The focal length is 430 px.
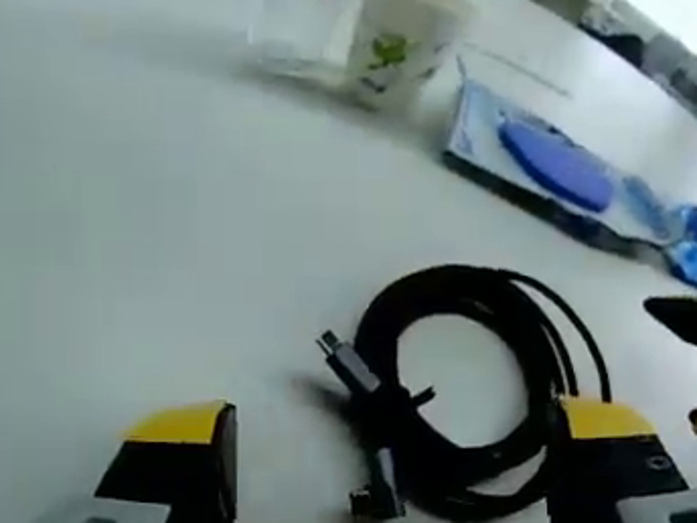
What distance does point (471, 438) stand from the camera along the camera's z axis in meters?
0.152

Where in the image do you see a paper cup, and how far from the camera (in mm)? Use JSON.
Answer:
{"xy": [402, 33], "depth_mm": 215}

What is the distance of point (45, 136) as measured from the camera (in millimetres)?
163

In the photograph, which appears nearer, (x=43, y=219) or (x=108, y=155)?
(x=43, y=219)

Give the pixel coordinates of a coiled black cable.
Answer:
[483, 384]

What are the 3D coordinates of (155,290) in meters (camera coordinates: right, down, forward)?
(-0.070, 0.012, 0.145)

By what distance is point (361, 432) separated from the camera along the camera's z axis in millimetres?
141

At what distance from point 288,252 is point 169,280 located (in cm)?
5.1

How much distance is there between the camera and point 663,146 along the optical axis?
0.513 m

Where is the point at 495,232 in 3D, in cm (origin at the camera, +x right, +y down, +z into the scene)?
(8.2, -1.6, 23.1)

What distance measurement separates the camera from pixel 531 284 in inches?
8.07

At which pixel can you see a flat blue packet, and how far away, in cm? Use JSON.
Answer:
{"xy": [550, 161], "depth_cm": 28.3}

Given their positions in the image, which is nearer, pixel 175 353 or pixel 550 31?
pixel 175 353

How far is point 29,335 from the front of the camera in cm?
11.7

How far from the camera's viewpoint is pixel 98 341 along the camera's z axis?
0.127 meters

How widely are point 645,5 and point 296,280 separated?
434.4 centimetres

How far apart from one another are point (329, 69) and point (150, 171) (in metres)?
0.148

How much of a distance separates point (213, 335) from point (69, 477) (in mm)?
72

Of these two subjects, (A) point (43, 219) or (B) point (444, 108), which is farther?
(B) point (444, 108)

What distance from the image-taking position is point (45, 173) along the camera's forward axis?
15.3cm
